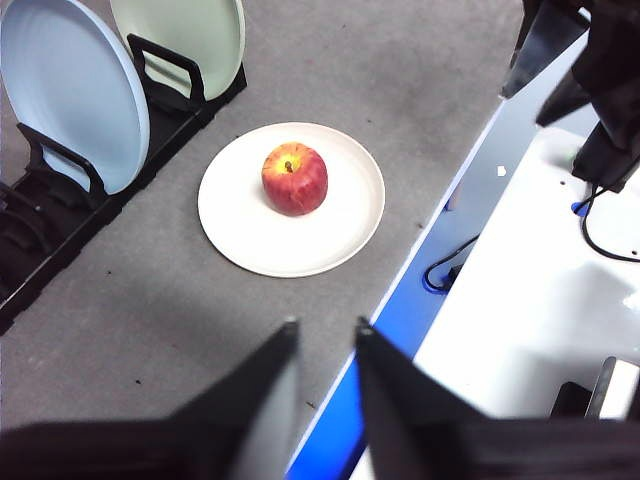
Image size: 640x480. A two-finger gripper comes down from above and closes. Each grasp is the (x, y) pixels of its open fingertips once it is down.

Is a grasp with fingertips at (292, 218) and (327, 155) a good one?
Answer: Yes

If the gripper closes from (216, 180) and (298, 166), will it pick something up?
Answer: No

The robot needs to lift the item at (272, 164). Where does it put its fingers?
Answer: [[253, 185], [336, 176]]

